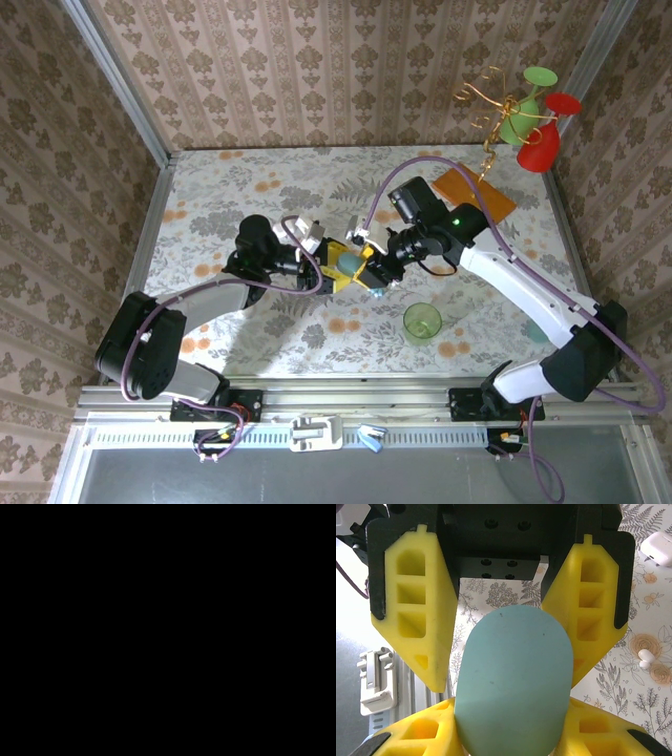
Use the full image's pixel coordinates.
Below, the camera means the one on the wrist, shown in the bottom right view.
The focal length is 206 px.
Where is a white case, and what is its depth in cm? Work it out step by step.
Pixel: (657, 548)
Opposite edges: (656, 531), (656, 564)
Span in pixels = 564 − 531 = 33 px
Actual span ≈ 5.2 cm
Depth = focal length × actual span / span in pixels = 206 × 5.2 / 33 = 32.5 cm
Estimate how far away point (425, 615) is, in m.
0.079
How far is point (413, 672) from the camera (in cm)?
36.6
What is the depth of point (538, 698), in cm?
6.8
